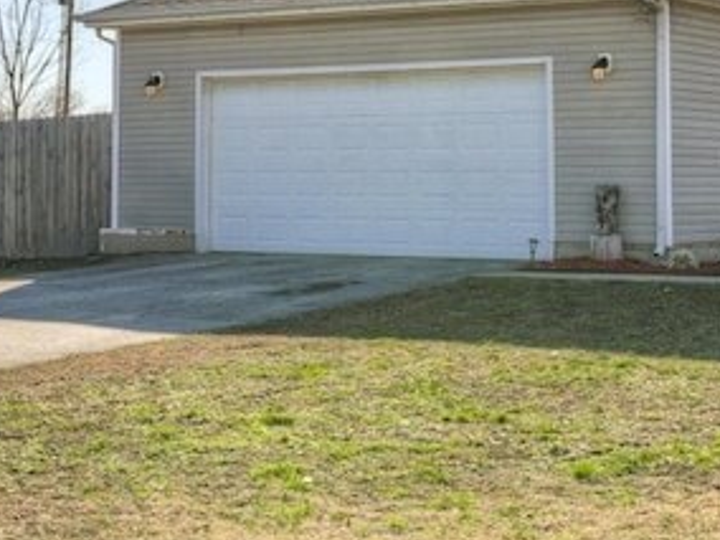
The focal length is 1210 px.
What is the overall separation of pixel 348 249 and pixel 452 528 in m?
10.6

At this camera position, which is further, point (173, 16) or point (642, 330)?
point (173, 16)

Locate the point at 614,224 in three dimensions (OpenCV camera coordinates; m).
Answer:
(2.89, -0.52, 13.61)

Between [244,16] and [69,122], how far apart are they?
4.05m

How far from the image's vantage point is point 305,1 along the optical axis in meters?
15.0

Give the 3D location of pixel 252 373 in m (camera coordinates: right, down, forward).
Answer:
(-0.71, 0.69, 8.17)

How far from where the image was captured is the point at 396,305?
1114cm

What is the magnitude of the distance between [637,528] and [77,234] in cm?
1451

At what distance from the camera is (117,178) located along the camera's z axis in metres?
17.0

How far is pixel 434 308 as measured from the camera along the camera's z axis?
35.6 feet

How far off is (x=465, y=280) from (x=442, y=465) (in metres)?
6.59

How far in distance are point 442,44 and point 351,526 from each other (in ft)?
34.0

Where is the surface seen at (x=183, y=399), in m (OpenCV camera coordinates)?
(-1.06, 0.78, 7.47)

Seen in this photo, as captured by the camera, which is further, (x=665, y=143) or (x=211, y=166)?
(x=211, y=166)

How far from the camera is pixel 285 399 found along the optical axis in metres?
7.41

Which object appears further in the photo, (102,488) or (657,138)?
(657,138)

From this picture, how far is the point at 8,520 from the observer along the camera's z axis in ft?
17.3

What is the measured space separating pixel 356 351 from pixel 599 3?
6.64m

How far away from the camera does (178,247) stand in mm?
16627

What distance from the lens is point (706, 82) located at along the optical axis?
13.9 metres

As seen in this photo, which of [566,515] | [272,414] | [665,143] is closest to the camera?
[566,515]

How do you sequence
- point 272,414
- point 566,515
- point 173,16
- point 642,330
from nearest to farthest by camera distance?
point 566,515
point 272,414
point 642,330
point 173,16

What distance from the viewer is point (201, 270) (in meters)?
14.5
